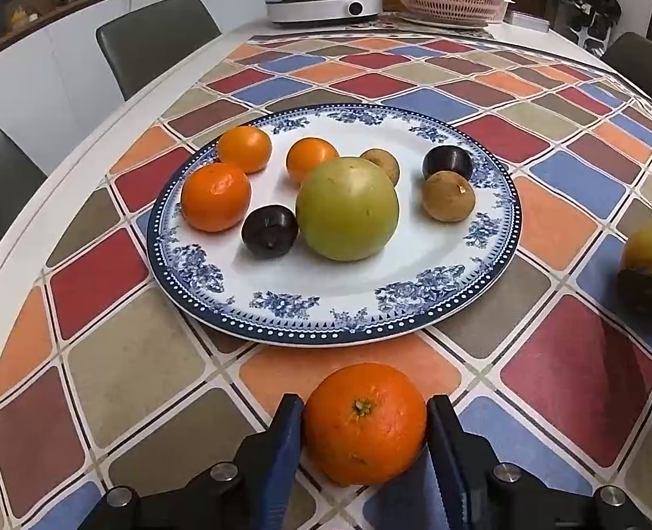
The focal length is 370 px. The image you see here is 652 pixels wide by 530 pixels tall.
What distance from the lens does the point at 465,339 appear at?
14.6cm

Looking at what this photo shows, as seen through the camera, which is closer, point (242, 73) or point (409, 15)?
point (242, 73)

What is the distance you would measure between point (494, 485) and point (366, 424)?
4.1 cm

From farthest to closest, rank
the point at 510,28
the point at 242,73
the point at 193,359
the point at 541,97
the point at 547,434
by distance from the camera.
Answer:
1. the point at 510,28
2. the point at 242,73
3. the point at 541,97
4. the point at 193,359
5. the point at 547,434

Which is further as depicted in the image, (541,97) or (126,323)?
(541,97)

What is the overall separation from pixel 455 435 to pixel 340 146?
0.216 metres

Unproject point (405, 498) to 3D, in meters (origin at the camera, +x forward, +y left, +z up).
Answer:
(0.106, -0.026, -0.080)

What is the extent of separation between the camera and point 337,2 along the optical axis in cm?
56.7

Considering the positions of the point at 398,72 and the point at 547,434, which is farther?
the point at 398,72

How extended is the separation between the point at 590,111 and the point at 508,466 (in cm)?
43.9

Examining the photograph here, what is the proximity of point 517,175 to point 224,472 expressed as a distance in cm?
24.6

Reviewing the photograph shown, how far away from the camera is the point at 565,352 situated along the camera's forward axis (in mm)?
135

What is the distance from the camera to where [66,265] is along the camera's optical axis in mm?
211

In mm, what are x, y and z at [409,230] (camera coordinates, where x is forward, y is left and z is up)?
(189, -44, 19)

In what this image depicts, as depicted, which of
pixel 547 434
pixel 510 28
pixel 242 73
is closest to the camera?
pixel 547 434

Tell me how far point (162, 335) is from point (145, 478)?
6.9cm

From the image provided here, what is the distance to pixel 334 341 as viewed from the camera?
0.136m

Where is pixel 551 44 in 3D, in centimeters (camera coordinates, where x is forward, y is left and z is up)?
(60.1, -48.3, 52.6)

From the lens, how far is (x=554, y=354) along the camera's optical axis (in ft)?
0.443

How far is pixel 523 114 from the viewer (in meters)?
0.298

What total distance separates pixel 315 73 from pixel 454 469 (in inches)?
16.66

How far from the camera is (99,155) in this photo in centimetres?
32.3

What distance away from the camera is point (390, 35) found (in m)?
0.530
